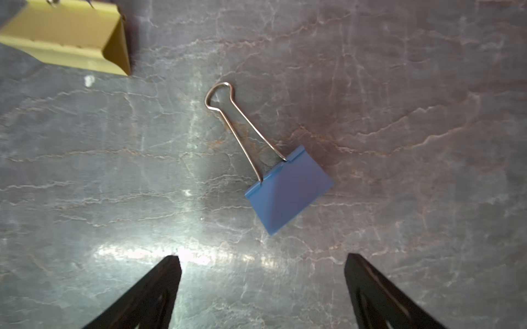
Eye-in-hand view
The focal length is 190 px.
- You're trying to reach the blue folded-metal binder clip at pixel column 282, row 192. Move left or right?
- Right
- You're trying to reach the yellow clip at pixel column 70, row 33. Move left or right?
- Left
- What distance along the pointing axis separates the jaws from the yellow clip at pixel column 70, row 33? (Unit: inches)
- Approx. 2.1 in
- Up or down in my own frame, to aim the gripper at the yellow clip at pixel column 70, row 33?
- Up
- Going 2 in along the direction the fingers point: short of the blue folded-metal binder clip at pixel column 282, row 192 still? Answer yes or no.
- No
